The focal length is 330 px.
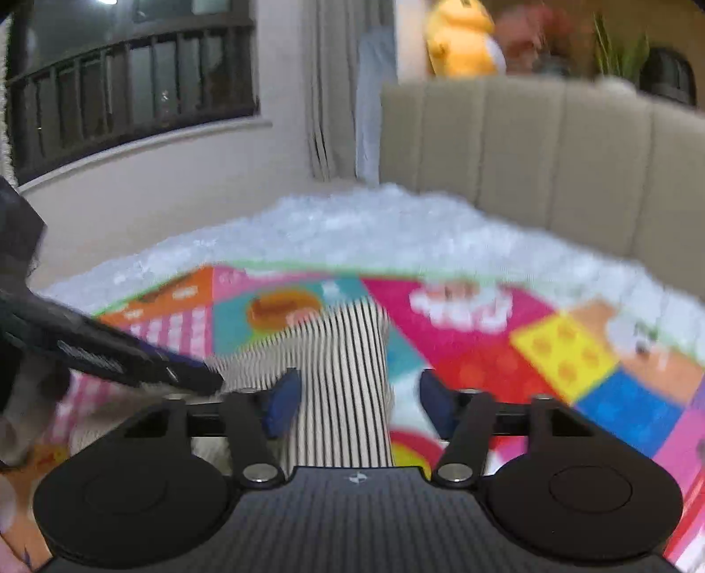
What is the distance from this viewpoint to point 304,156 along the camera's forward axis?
157.2 cm

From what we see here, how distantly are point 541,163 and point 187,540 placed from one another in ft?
2.253

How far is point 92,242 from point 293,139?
1.064 metres

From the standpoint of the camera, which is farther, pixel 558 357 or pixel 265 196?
pixel 265 196

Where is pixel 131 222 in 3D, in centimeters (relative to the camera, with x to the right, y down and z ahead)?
(-97.0, -28.9, 120.3)

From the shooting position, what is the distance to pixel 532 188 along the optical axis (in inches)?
22.18

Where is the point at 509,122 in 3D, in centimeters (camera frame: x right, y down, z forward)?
(31.5, -33.5, 55.8)

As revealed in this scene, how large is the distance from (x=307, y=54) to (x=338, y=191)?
718 millimetres

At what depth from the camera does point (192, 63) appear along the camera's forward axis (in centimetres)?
115.5

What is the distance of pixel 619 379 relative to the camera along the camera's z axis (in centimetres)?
22.5

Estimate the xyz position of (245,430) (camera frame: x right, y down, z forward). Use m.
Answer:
(-0.025, 0.033, 0.069)

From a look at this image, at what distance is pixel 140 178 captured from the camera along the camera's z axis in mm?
1162

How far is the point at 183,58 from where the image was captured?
1122mm

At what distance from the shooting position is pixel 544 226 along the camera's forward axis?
1.851 ft

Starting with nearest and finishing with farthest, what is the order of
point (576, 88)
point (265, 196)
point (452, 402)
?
1. point (452, 402)
2. point (576, 88)
3. point (265, 196)

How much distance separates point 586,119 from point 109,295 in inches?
33.68

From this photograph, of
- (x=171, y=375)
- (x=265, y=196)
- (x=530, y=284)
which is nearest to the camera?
(x=171, y=375)

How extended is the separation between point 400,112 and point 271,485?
0.897 metres

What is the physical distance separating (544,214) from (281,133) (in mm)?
1301

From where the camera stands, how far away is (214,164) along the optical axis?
134.6cm

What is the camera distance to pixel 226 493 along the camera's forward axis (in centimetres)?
4.7

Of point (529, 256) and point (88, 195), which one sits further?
point (88, 195)

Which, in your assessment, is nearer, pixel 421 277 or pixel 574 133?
pixel 421 277
